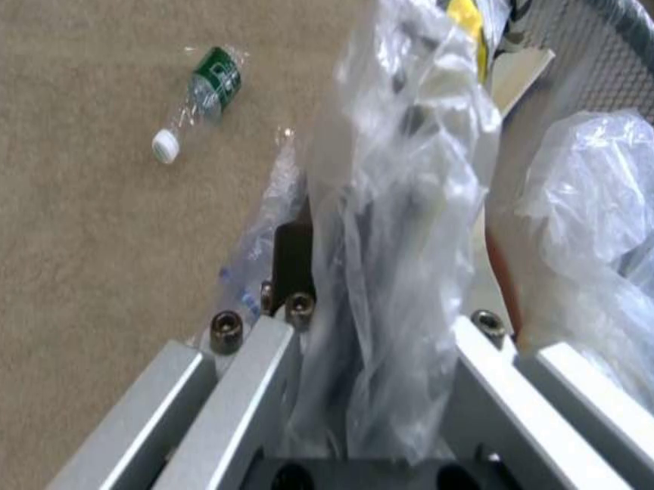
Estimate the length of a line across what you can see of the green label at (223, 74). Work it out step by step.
True span ≈ 4.4 cm
Edges: (210, 84), (235, 65)
Span in pixels = √((235 - 210)² + (84 - 65)²) = 31 px
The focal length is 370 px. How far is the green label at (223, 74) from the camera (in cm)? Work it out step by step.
Distance = focal length · true span / span in pixels = 370 · 4.4 / 31 = 52.5 cm
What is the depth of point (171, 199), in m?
0.475
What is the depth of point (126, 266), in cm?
43.1
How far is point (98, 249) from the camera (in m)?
0.424
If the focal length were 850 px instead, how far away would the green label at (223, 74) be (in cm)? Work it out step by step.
Distance = focal length · true span / span in pixels = 850 · 4.4 / 31 = 120.6 cm
